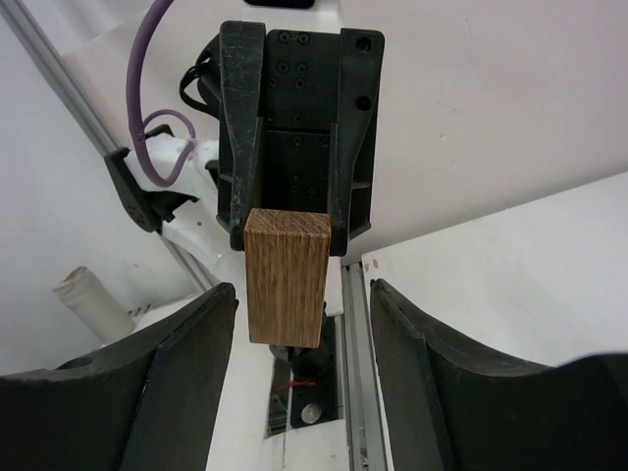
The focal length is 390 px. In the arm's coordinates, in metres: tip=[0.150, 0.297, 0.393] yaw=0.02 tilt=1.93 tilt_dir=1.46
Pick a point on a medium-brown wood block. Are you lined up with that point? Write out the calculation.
Medium-brown wood block: at (287, 242)
Where the gripper would land if it went straight down: (302, 288)
Error right in the picture ≈ 0.002 m
Error up in the picture ≈ -0.001 m
Picture right, in the arm's axes = (cos(yaw), sin(yaw)) = (cos(0.02), sin(0.02)) = (1.000, 0.020)
Picture up, in the arm's axes = (-sin(yaw), cos(yaw)) = (-0.020, 1.000)
Move = error right * picture right + error up * picture up = 0.002 * (1.000, 0.020) + (-0.001) * (-0.020, 1.000) = (0.002, -0.001) m
Target = tip + move = (0.150, 0.297) + (0.002, -0.001) = (0.152, 0.296) m
Distance to move = sqrt(0.002^2 + (-0.001)^2) = 0.002 m
Lined up (within 0.02 m)? 0.002 < 0.02, so yes
